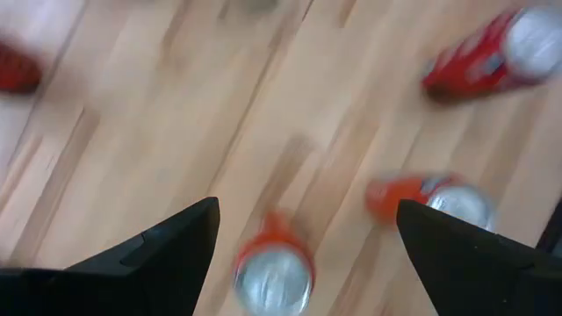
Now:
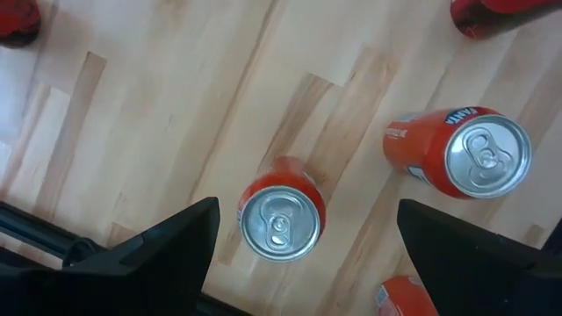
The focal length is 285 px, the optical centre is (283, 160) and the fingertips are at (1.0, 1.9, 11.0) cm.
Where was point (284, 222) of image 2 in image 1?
[277, 282]
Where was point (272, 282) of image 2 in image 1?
out of view
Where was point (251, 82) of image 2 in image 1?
[244, 137]
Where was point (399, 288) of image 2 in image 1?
out of view
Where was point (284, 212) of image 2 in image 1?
[277, 272]
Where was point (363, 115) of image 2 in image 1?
[347, 173]
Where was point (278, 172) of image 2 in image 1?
[270, 231]
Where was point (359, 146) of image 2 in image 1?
[343, 201]
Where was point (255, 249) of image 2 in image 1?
[250, 309]
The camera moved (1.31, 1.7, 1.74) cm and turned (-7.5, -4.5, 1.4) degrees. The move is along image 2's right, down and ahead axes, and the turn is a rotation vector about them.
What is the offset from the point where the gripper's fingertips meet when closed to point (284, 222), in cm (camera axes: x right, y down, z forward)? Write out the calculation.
In image 1: (277, 282)
Lens distortion: small
With the camera's turn undone = (277, 282) rotated by (7.5, 4.5, -1.4) degrees = (302, 240)
Shift in x = 302 − 284 = 18 px
Pixels from centre = 302 − 283 = 19 px
Depth = (focal length × move right − pixels from centre × move ahead) ÷ shift = (285 × 1.31 − 19 × 1.74) ÷ 18 = (373.35 − 33.06) ÷ 18 = 340.29 ÷ 18 = 18.9 cm
Right of the camera = (x − centre x) × depth ÷ focal length = (284 − 283) × 18.9 ÷ 285 = 0.1 cm
Down from the camera = (y − centre y) × depth ÷ focal length = (222 − 160) × 18.9 ÷ 285 = 4.1 cm
From the fingertips = (right, down, depth) − fingertips = (0.1, 4.1, 18.9) − (1.0, 1.9, 11.0) = (-0.9, 2.2, 7.9) cm
Is that point where the fingertips would close? no
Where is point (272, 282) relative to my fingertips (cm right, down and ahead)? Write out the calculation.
In image 1: out of view, so can't triangulate
Depth ≈ 33.0 cm
Right of the camera = (x − centre x) × depth ÷ focal length = (272 − 283) × 33.0 ÷ 285 = -1.3 cm
Down from the camera = (y − centre y) × depth ÷ focal length = (282 − 160) × 33.0 ÷ 285 = 14.1 cm
From the fingertips = (right, down, depth) − fingertips = (-1.3, 14.1, 33.0) − (1.0, 1.9, 11.0) = (-2.3, 12.2, 22.0) cm
Is that point where the fingertips would close? no
